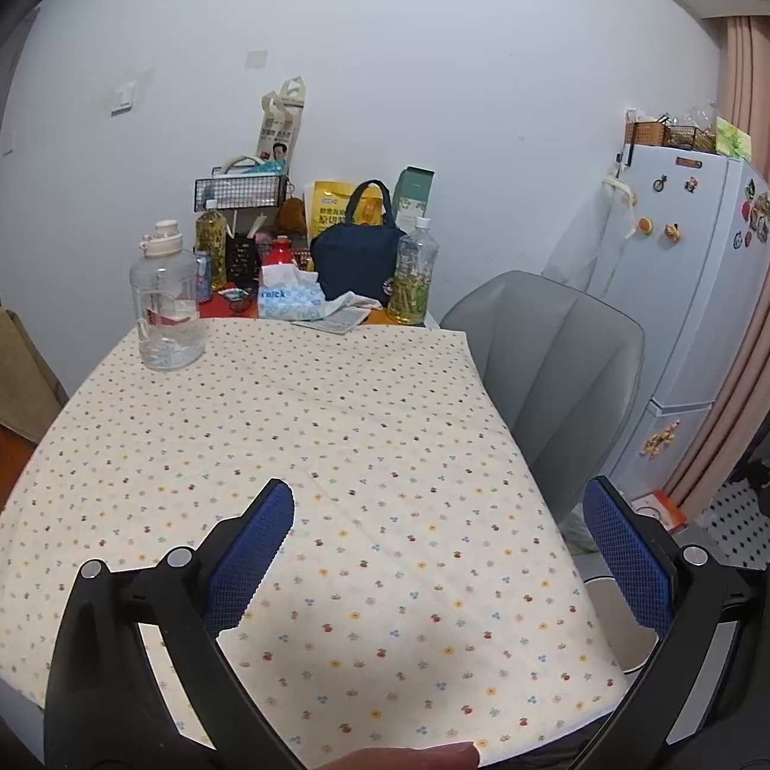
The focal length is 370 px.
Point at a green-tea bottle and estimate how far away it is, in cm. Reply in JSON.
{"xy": [414, 270], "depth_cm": 73.6}
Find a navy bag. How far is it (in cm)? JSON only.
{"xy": [356, 255], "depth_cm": 76.5}
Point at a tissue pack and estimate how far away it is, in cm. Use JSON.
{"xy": [289, 297], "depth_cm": 66.8}
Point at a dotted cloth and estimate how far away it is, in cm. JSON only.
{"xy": [294, 451], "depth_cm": 39.4}
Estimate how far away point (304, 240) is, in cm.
94.8
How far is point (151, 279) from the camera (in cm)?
39.4
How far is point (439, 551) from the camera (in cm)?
31.8
